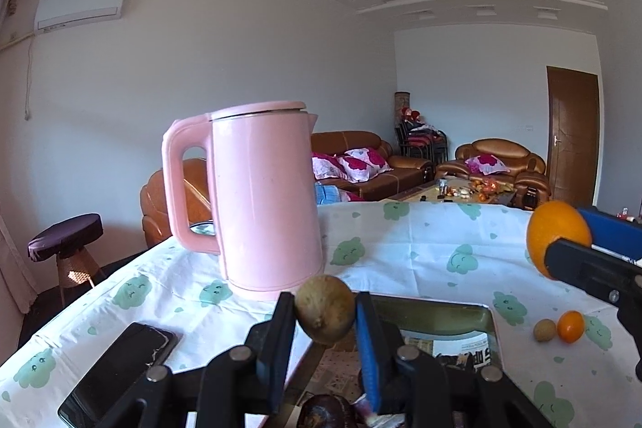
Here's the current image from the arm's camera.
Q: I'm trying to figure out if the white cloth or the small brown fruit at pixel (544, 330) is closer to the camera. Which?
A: the small brown fruit
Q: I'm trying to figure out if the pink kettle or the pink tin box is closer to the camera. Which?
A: the pink tin box
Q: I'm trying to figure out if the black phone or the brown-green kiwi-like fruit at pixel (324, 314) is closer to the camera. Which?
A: the brown-green kiwi-like fruit
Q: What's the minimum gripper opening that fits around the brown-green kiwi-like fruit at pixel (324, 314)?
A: 27 millimetres
